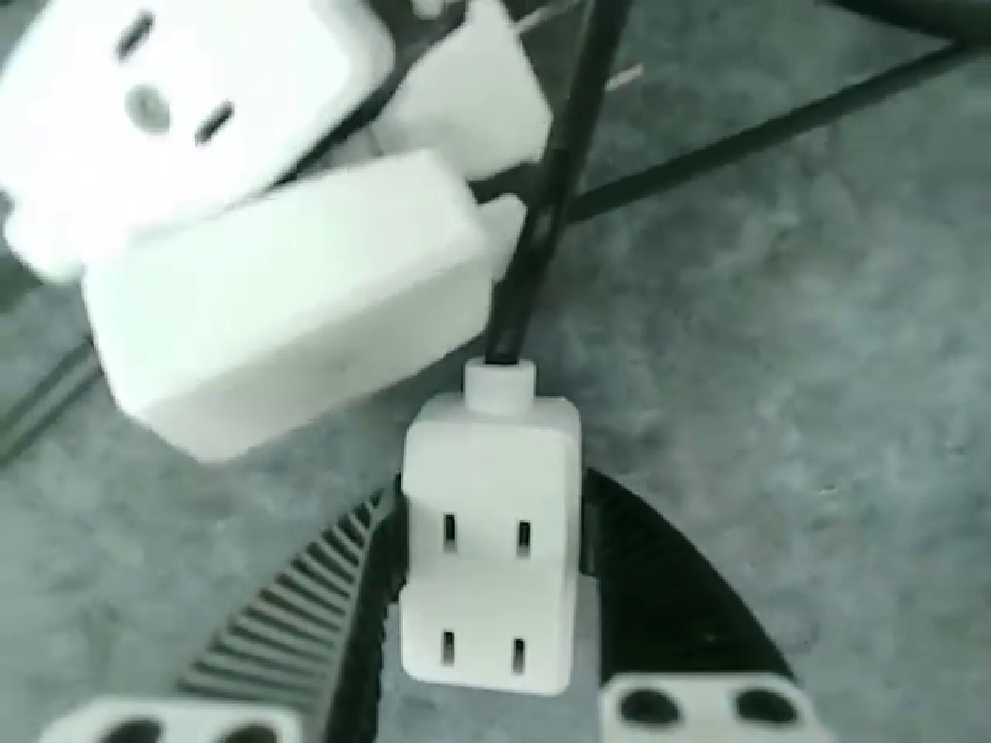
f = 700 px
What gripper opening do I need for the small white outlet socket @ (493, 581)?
0.028 m
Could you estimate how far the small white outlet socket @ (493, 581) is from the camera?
0.115 m
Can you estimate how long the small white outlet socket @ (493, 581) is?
0.056 m
